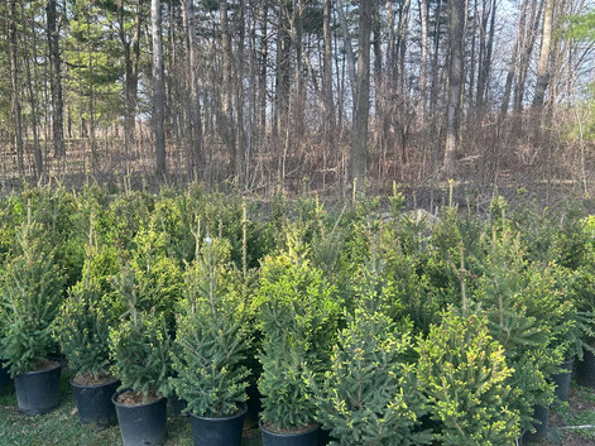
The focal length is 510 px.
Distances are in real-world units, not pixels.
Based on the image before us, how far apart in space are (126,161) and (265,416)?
35.6 ft

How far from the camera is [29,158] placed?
54.3ft

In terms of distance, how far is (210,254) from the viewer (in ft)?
11.8

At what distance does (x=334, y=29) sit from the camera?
83.6ft

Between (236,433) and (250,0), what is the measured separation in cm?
1391

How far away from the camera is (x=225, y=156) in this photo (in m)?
13.3

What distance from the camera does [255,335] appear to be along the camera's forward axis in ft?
12.8

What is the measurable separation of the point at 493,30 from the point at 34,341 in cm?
2768

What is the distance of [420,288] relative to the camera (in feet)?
12.4

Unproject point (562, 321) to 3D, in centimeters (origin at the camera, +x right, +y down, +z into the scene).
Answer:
(203, 76, 409)

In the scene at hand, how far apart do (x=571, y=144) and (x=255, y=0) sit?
9430 mm

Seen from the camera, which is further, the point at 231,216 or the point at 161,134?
the point at 161,134

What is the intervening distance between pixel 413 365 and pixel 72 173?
15008 mm

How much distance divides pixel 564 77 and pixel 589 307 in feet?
45.5

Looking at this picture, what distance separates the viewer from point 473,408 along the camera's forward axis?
8.54ft

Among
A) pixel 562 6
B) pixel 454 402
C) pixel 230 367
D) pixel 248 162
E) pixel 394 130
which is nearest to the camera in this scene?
pixel 454 402

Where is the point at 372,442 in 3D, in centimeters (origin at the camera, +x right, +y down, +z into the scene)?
(40, 119, 280)

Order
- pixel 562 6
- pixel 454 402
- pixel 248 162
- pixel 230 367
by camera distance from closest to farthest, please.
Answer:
pixel 454 402, pixel 230 367, pixel 248 162, pixel 562 6

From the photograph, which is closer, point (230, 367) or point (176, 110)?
point (230, 367)

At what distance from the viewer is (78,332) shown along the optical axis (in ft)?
12.0

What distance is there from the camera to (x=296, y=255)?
142 inches

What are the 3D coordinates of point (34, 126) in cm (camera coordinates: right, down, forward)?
(-643, -235, 1204)

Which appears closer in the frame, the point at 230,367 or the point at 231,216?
the point at 230,367
